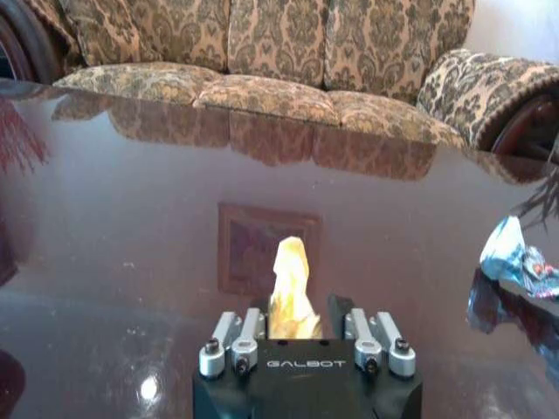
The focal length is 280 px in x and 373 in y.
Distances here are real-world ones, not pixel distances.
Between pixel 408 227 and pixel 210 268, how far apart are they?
271 millimetres

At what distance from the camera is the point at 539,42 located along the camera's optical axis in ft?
5.891

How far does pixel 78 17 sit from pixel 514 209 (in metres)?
1.486

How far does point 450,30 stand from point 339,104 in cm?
73.8

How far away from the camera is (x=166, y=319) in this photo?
22.6cm

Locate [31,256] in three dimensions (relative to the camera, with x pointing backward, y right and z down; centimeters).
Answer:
(-26.0, -23.0, 2.9)

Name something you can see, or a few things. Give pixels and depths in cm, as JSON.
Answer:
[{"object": "wrapper", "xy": [511, 253], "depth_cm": 31.8}]

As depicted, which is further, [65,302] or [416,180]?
[416,180]

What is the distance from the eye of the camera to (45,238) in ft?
0.929

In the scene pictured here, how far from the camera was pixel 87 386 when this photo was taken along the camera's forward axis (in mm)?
180

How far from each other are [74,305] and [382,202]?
1.283 feet

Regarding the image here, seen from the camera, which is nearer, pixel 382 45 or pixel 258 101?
pixel 258 101

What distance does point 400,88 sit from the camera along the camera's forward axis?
5.019ft

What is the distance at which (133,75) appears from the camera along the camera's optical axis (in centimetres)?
109.3

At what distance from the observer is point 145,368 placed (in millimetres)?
193

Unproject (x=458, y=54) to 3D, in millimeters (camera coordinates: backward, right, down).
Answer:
(-1416, 895, -602)

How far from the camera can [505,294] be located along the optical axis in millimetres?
306

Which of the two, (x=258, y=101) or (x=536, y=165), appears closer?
(x=536, y=165)
